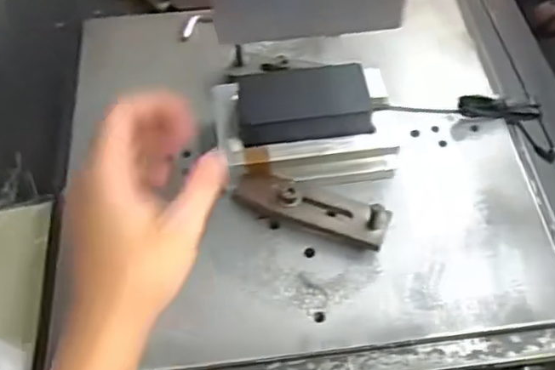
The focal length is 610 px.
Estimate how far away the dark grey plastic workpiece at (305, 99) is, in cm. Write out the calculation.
Endpoints: (236, 113), (371, 99)
Physical size ≈ 10.1 cm
Apparent size = √((371 - 236)² + (113 - 99)²) = 136 px
Distance = focal length · physical size / apparent size = 610 · 10.1 / 136 = 45.3 cm
